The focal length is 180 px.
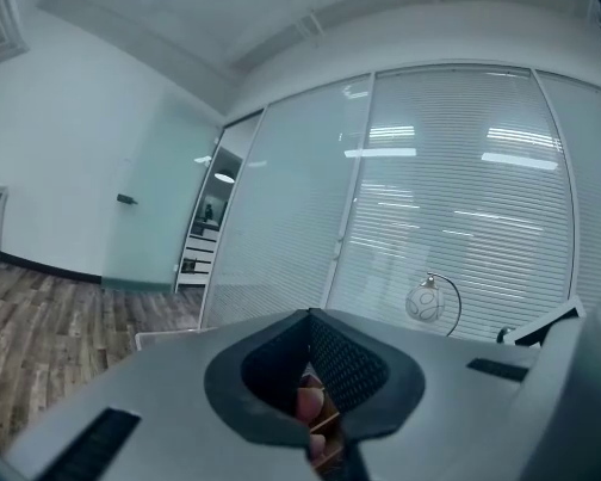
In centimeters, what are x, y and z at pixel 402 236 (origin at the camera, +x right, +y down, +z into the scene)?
(46.3, -0.8, 74.8)

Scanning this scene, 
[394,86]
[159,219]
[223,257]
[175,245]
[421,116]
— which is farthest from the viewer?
[175,245]

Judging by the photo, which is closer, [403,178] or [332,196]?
[403,178]

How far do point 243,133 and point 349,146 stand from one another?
1.793m

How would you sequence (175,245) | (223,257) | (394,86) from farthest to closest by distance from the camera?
(175,245), (223,257), (394,86)

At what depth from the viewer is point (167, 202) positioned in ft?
6.267

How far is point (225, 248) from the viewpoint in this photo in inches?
59.04

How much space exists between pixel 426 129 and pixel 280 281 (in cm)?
120.0

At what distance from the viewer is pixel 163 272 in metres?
2.077

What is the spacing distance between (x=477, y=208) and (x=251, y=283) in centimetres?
137.3

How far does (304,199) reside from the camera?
42.67 inches

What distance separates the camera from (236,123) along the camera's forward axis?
1986 mm

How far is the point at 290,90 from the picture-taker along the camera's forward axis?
136.9 cm

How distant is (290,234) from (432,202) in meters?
0.794

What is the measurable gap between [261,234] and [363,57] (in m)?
1.607

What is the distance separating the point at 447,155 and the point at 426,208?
29.6cm

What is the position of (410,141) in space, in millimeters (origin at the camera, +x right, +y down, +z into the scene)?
(578, -508, 754)

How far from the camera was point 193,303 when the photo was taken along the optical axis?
2185 millimetres

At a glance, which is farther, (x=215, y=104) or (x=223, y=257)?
(x=215, y=104)

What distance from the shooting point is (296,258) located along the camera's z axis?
41.60 inches

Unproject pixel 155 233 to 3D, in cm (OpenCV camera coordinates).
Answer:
(-177.4, -4.4, 189.1)

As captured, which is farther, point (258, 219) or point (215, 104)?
point (215, 104)

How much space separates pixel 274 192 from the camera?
1.249 meters
